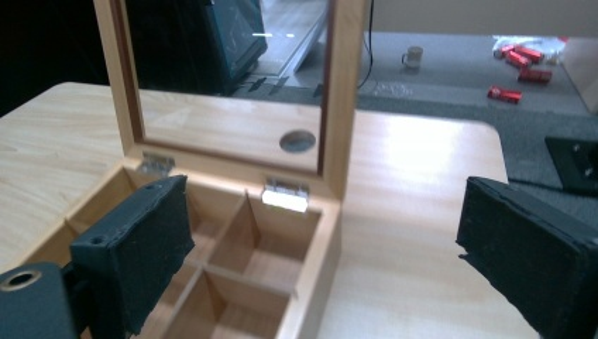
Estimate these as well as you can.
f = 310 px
From the lens, the spot at <597, 106> is about 53 inches away.
In this image, the depth of the spot at <265, 291> is roughly 8 inches.
The depth of the spot at <61, 216> is 10 inches.
